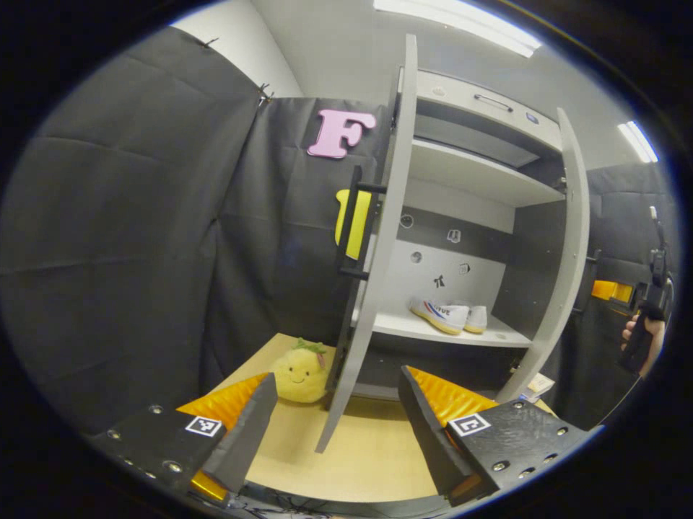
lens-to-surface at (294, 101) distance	36 inches
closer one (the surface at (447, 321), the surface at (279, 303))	The surface at (447, 321)
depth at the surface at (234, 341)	39 inches
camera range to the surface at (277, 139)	36 inches
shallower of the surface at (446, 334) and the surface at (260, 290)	The surface at (446, 334)
